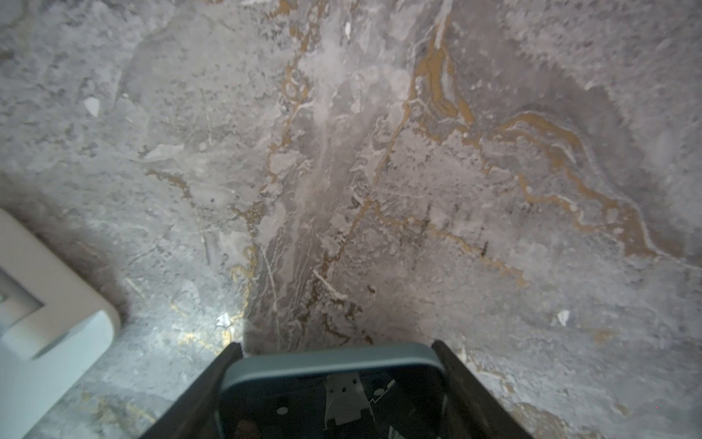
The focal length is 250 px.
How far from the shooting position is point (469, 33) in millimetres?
86

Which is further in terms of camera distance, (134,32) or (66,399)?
(66,399)

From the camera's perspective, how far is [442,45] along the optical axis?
86mm

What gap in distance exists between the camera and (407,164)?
9.2cm

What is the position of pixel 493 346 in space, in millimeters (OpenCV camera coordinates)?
(69, 53, 106)

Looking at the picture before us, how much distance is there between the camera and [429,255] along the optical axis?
98 millimetres

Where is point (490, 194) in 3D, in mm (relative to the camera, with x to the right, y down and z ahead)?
(61, -8, 95)

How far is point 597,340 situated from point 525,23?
0.411ft

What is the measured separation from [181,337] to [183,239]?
0.128ft

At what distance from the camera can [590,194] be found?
0.096 m

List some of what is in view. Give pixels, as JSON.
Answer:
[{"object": "phone", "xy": [333, 392]}]

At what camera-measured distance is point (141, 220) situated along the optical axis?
0.303 ft

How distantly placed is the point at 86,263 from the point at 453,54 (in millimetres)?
155

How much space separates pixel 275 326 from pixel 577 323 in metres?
0.129

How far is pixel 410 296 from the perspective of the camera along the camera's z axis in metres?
0.101

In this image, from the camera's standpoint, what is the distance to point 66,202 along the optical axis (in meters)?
0.090
